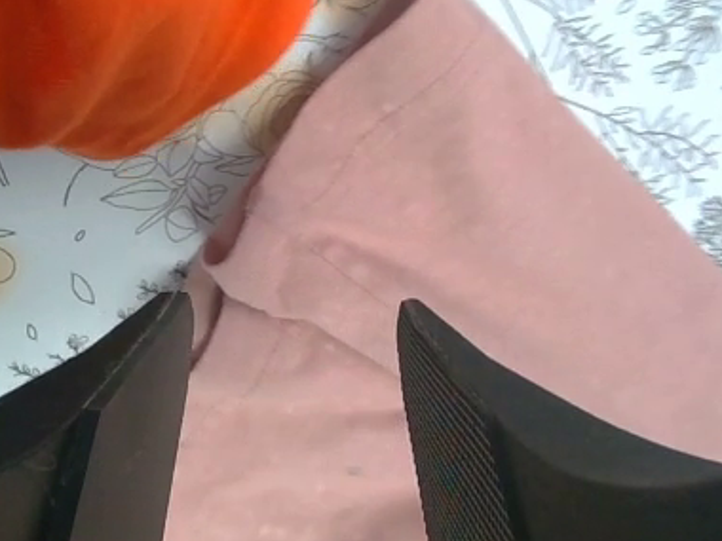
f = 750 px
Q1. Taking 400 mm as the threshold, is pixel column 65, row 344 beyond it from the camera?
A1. Nope.

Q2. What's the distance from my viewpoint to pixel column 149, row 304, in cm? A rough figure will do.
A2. 13 cm, roughly.

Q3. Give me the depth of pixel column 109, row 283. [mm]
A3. The depth is 194 mm.

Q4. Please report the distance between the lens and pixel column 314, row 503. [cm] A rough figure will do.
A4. 24 cm or so.

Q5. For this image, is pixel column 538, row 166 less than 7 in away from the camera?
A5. Nope.

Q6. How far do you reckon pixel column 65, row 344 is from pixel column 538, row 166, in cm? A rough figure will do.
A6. Approximately 15 cm.

